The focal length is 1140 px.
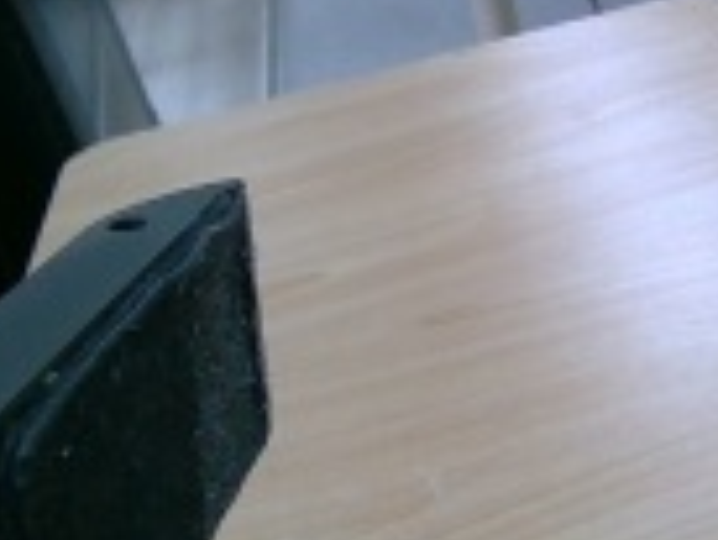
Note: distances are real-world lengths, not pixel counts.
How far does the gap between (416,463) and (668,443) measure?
0.08 metres

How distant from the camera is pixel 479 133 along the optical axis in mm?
546

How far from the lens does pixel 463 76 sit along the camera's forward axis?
612 millimetres

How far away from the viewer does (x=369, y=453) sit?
0.38m

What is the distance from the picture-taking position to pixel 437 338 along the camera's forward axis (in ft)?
1.38

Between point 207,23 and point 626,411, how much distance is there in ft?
8.08

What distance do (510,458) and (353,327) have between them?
0.11 meters

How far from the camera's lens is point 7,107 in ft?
4.73

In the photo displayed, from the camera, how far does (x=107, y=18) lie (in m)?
2.13

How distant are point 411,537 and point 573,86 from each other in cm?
29.2

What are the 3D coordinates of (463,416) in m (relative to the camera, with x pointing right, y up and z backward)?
(0.036, -0.048, -0.380)

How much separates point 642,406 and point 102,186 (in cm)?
35.0

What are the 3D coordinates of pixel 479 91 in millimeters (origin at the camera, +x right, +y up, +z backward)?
(63, 92, -589)

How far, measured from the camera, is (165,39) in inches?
105.98

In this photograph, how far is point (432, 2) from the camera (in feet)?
7.97

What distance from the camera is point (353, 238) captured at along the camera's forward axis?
498mm

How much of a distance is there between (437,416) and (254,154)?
25.2cm

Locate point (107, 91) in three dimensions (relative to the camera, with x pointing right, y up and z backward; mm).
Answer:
(-366, 274, -1851)
